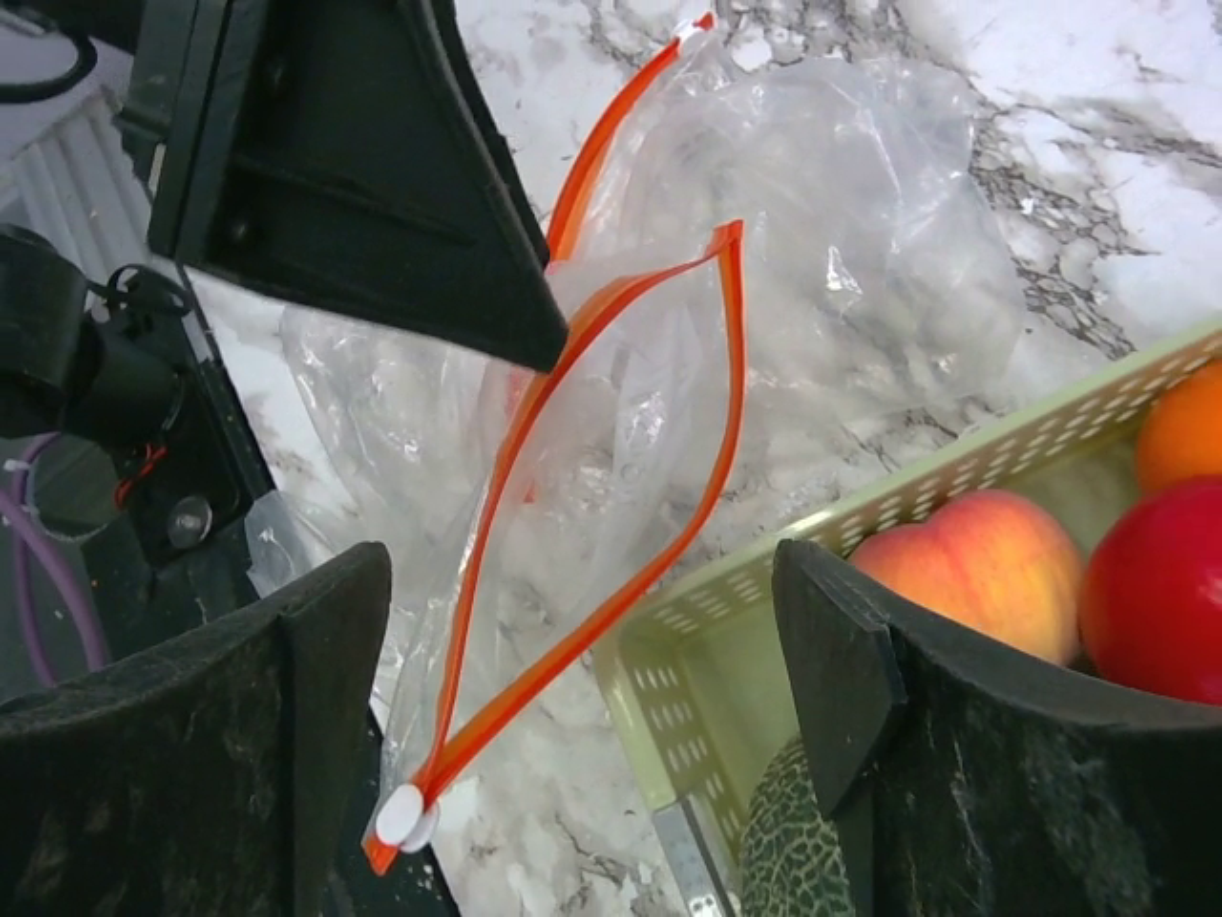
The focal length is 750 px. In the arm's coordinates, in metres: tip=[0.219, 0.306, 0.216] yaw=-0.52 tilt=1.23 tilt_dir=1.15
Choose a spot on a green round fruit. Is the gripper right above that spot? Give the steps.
Green round fruit: pixel (795, 877)
Where the gripper would land: (717, 643)
Offset right in the picture ≈ 0.032 m
Offset up in the picture ≈ -0.074 m
Picture right, in the arm's axes = (cos(yaw), sin(yaw)) = (cos(-0.52), sin(-0.52)) = (0.868, -0.497)
Picture up, in the arm's axes = (-sin(yaw), cos(yaw)) = (0.497, 0.868)
Move = offset right × picture right + offset up × picture up = 0.032 × (0.868, -0.497) + (-0.074) × (0.497, 0.868) = (-0.009, -0.080) m
Target = tip + move = (0.219, 0.306) + (-0.009, -0.080) = (0.210, 0.226) m
Length of the move = √((-0.009)² + (-0.080)²) = 0.081 m
Lined up (within 0.02 m)? 0.081 ≥ 0.02, so no
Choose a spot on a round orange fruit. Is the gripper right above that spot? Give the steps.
Round orange fruit: pixel (1180, 430)
Where the gripper would land: (717, 643)
Offset right in the picture ≈ 0.171 m
Offset up in the picture ≈ 0.058 m
Picture right, in the arm's axes = (cos(yaw), sin(yaw)) = (cos(-0.52), sin(-0.52)) = (0.868, -0.497)
Picture up, in the arm's axes = (-sin(yaw), cos(yaw)) = (0.497, 0.868)
Move = offset right × picture right + offset up × picture up = 0.171 × (0.868, -0.497) + 0.058 × (0.497, 0.868) = (0.177, -0.035) m
Target = tip + move = (0.219, 0.306) + (0.177, -0.035) = (0.396, 0.271) m
Length of the move = √(0.177² + (-0.035)²) = 0.180 m
Lined up (within 0.02 m)? 0.180 ≥ 0.02, so no
